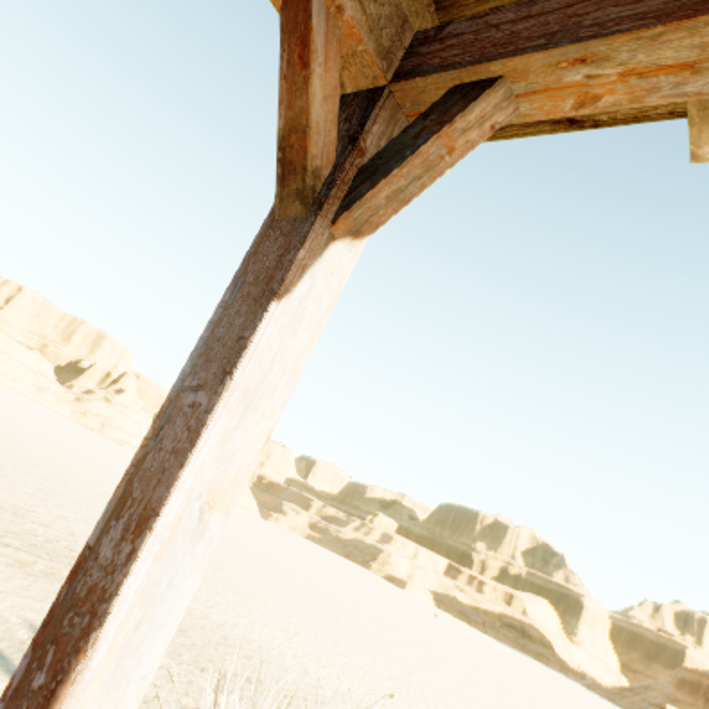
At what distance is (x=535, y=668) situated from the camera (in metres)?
69.4

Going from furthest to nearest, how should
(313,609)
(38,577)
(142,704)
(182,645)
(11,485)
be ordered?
1. (313,609)
2. (11,485)
3. (182,645)
4. (38,577)
5. (142,704)

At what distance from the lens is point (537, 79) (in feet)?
4.08

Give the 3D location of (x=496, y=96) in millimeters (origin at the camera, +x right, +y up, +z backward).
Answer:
(289, 553, -1279)

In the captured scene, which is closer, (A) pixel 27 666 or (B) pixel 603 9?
(A) pixel 27 666

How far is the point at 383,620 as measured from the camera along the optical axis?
27.7 m

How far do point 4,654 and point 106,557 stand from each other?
4.80 m

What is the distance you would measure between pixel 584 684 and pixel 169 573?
9496cm

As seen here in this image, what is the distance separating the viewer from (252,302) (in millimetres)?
1240

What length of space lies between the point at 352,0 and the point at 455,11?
41 cm

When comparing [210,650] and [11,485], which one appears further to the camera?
[11,485]

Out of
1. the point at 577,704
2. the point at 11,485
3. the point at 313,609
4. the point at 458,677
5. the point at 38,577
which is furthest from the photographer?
the point at 577,704

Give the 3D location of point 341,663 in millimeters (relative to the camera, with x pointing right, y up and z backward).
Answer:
(-371, -6409, -12068)

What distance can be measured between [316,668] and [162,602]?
1060cm

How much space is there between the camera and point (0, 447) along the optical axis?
16897 millimetres

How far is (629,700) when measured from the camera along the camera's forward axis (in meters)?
77.1

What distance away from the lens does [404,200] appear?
1348 mm

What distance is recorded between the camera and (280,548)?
43.6m

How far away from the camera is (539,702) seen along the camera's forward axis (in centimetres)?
2756

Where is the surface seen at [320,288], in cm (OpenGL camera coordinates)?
(-9, 15, -131)

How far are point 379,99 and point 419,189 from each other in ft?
0.81

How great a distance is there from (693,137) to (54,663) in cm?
167

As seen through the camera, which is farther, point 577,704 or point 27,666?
point 577,704
